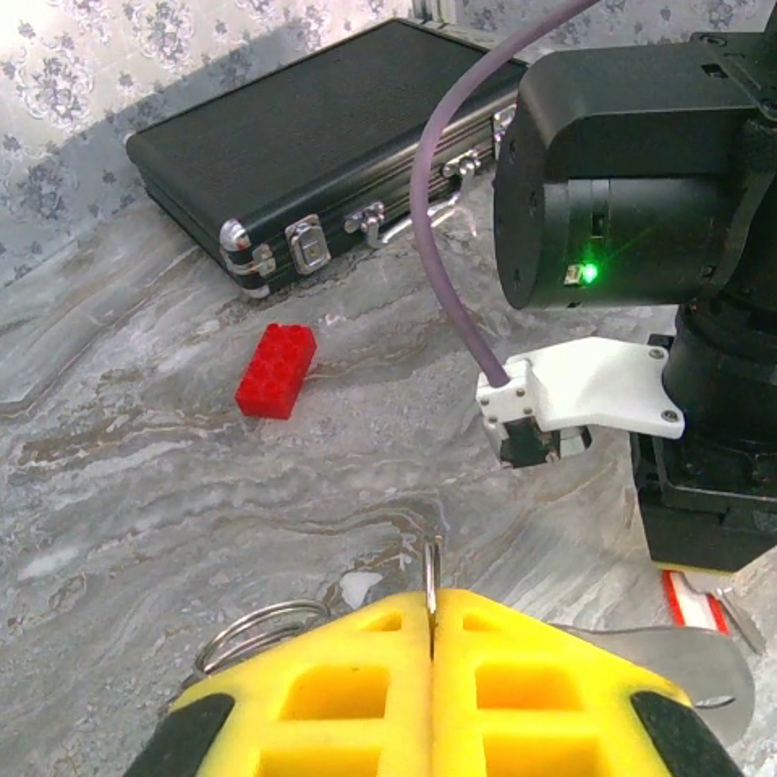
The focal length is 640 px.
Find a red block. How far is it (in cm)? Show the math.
Pixel: (269, 389)
Edges: (258, 416), (293, 325)
Size in pixels = sqrt((293 - 258)**2 + (416 - 325)**2) = 97 px
Real size ~ 6.4 cm
Distance = focal length * real size / size in pixels = 640 * 6.4 / 97 = 42.2 cm
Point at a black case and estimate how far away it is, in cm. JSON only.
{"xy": [287, 170], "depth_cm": 45.7}
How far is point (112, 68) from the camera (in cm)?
55.1
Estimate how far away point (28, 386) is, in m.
0.446
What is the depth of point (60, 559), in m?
0.356
